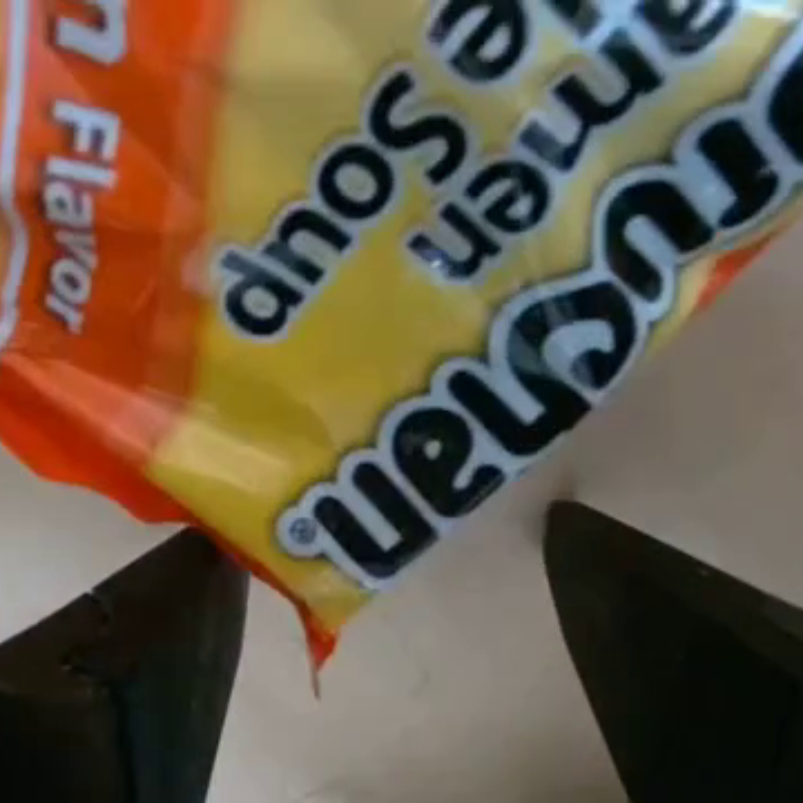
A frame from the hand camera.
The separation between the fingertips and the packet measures 5.9 centimetres.
